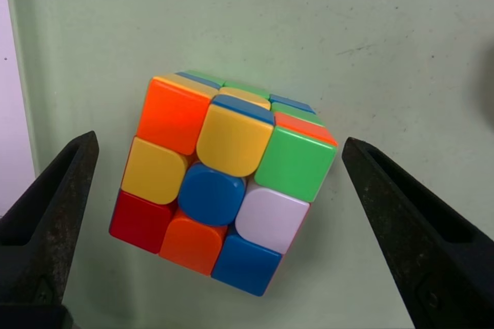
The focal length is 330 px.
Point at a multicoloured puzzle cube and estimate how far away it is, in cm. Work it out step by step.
Location: (232, 155)
Edge pixels: (133, 140), (307, 210)
Size in the image = √((307 − 133)² + (210 − 140)²) = 188 px
Real size ≈ 5.5 cm
Distance from the camera = focal length × real size ÷ size in the image = 330 × 5.5 ÷ 188 = 9.7 cm
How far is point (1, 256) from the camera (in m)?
0.070
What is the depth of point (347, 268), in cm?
15.6
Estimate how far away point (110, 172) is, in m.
0.169
